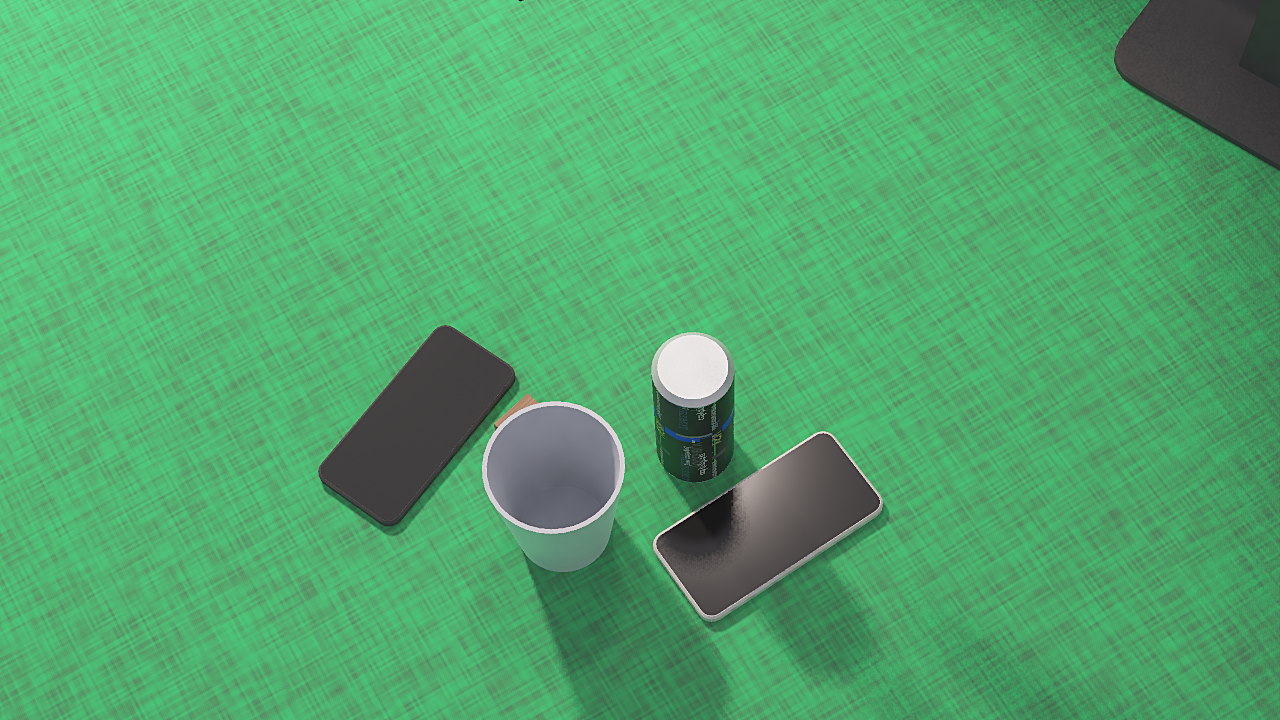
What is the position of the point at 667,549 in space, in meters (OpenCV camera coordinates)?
(0.018, 0.127, 1.576)

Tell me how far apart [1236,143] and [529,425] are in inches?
22.31

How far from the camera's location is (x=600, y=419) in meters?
1.51

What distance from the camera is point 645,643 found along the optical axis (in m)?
1.56

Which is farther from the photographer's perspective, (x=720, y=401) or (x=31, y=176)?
(x=31, y=176)

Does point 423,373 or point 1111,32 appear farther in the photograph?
point 1111,32

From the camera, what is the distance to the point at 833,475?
5.231 ft

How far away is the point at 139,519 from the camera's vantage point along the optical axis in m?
1.61

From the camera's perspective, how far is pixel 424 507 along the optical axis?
1603 millimetres

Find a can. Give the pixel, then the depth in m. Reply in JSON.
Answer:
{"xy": [693, 406], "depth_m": 1.486}

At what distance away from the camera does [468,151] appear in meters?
1.72

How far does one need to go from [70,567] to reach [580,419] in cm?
36.9

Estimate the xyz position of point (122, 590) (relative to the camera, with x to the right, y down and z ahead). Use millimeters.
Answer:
(-349, 155, 1585)

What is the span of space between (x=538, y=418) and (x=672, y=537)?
0.13 metres

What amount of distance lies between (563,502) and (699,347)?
16.9 centimetres

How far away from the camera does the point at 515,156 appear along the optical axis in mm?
1718

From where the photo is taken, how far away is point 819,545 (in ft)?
5.16

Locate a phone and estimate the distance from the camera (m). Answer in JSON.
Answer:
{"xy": [416, 425], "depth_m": 1.620}

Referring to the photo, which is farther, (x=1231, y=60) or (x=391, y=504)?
(x=1231, y=60)
